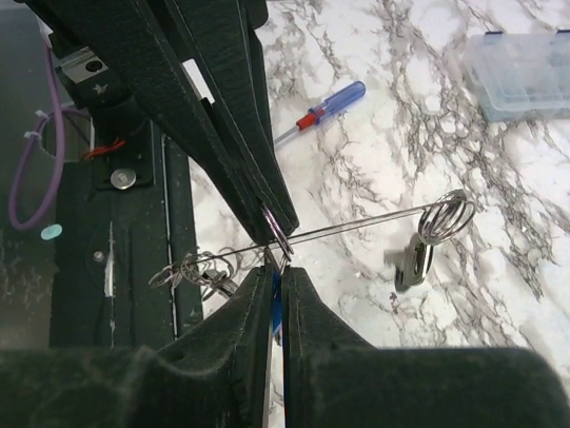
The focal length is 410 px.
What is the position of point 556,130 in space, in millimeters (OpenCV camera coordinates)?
(391, -121, 578)

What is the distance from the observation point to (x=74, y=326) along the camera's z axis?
1.414 feet

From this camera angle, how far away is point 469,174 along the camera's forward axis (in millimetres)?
537

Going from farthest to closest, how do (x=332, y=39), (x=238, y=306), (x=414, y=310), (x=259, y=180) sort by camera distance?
(x=332, y=39), (x=414, y=310), (x=259, y=180), (x=238, y=306)

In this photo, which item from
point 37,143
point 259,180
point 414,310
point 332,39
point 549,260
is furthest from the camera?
point 332,39

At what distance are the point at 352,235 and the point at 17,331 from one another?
374 millimetres

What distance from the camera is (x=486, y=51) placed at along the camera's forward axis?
0.590m

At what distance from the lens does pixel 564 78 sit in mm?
567

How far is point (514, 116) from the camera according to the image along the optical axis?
1.875ft

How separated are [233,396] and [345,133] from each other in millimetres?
517

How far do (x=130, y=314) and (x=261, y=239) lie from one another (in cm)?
35.4

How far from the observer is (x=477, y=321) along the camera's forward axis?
1.465 ft

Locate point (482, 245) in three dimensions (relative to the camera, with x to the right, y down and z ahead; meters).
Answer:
(0.239, 0.038, 0.490)

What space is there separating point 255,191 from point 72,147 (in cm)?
49.0

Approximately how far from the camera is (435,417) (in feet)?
0.100

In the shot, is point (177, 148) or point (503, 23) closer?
point (177, 148)

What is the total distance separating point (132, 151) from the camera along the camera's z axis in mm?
528

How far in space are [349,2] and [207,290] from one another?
1.742ft

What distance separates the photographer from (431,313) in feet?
1.473

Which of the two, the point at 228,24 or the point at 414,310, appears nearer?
the point at 228,24

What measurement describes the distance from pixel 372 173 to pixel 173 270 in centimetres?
27.3

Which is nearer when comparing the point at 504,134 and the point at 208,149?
the point at 208,149

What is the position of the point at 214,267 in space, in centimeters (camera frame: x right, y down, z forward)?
(-7.9, 6.0, 46.7)
